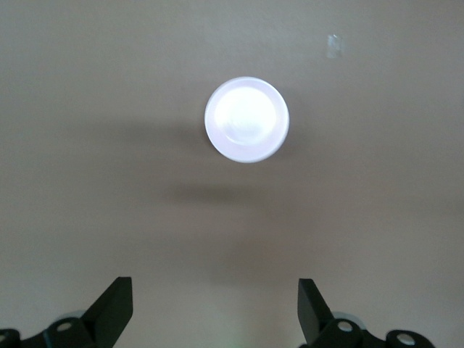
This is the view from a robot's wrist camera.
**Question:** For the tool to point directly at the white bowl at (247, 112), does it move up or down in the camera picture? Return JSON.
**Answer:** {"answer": "up"}

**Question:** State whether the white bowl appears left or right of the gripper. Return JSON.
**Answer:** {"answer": "right"}

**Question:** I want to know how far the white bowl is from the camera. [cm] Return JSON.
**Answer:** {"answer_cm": 43.9}

